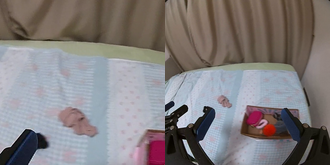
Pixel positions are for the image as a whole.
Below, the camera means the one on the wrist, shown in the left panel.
Question: How long is the crumpled pale pink cloth at (78, 122), as best you can tell, in mm?
Answer: 135 mm

Question: How wide do my fingers need to spread to hold the crumpled pale pink cloth at (78, 122), in mm?
Answer: 66 mm

Question: i need the depth for the crumpled pale pink cloth at (78, 122)
Answer in mm.
Answer: 511 mm

